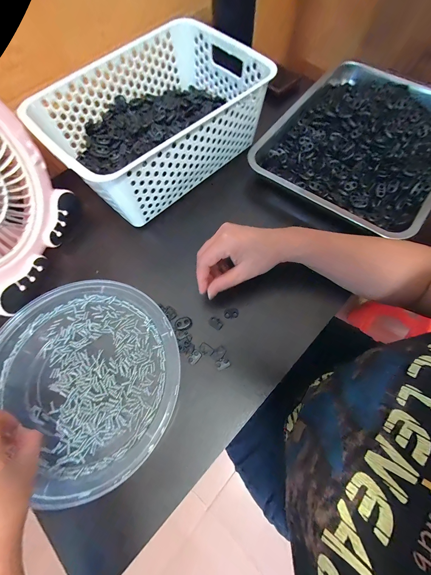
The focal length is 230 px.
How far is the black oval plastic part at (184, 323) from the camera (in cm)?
30.6
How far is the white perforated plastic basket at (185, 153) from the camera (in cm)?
36.9
